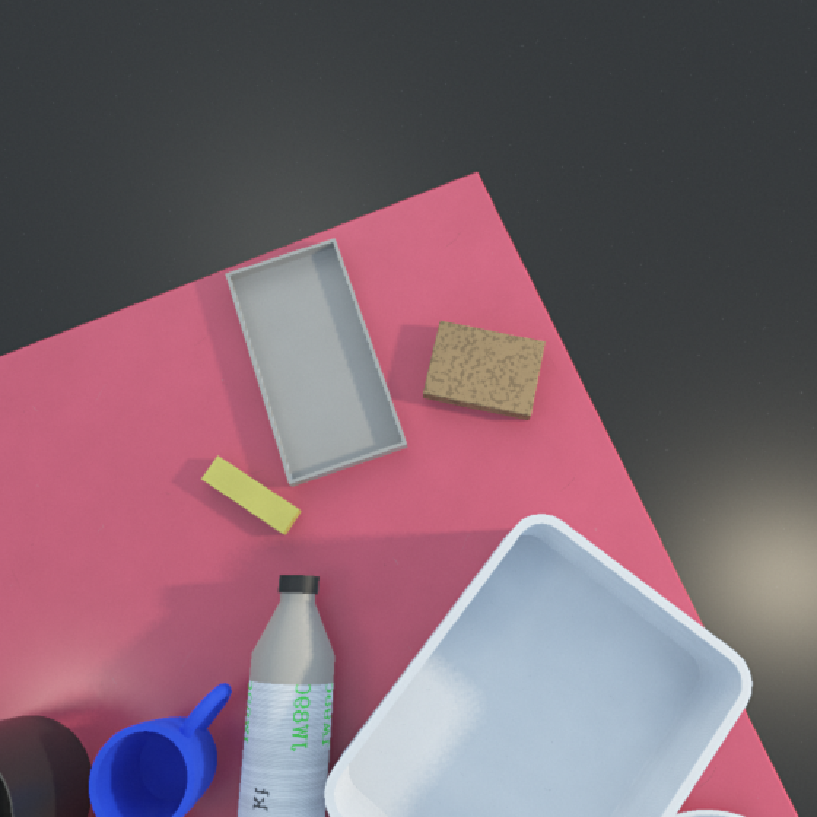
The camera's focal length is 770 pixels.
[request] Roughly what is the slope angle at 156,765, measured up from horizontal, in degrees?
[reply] 0°
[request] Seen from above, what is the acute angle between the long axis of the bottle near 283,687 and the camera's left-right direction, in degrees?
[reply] 88°
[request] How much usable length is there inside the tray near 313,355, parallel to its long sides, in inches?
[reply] 7 inches
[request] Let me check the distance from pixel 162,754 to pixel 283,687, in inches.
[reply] 5 inches
